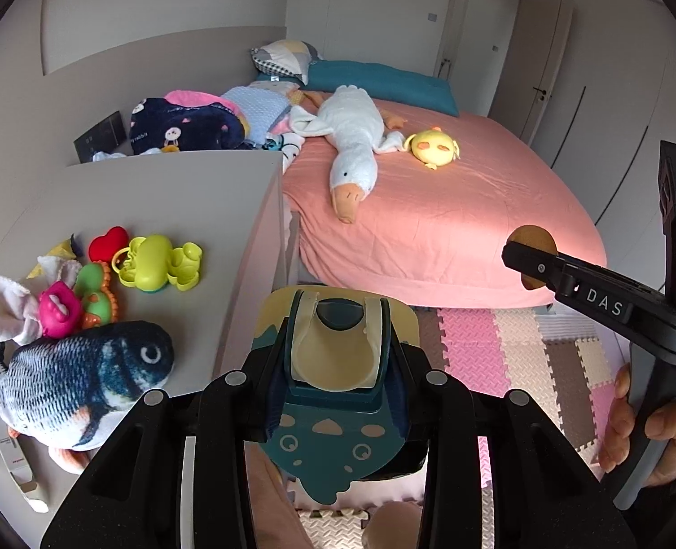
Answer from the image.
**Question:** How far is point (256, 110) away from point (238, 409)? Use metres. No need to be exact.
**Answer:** about 0.95 m

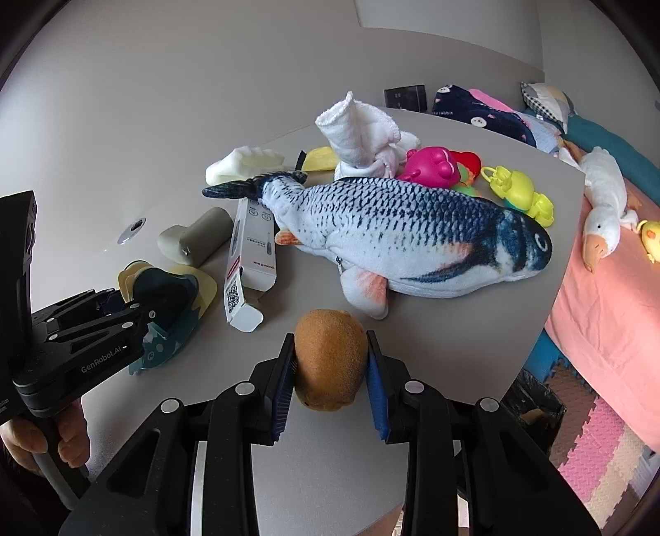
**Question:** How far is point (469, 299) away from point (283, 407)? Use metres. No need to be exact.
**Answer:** about 0.12 m

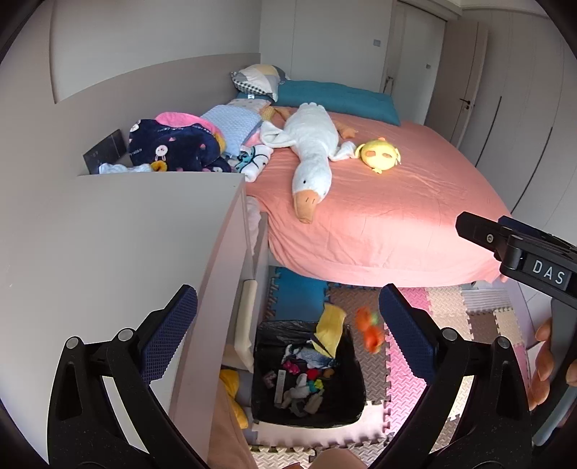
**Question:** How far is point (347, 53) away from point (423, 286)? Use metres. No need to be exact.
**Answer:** about 2.66 m

